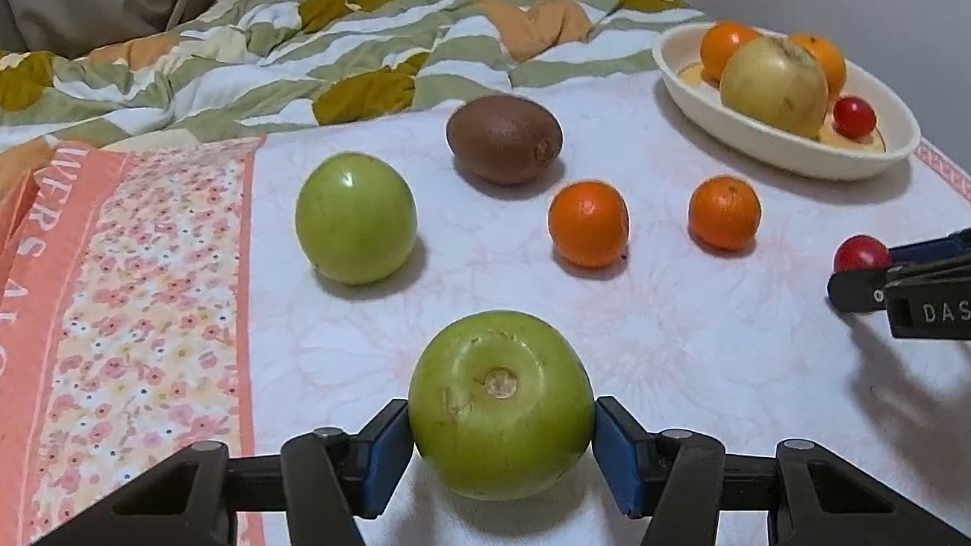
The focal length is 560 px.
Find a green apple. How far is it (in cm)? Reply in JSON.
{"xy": [501, 402], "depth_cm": 13.1}
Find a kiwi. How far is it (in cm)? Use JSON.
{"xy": [505, 140], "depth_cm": 26.4}
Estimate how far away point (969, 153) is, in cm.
64.7
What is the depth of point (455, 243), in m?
0.257
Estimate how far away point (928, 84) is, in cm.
68.4
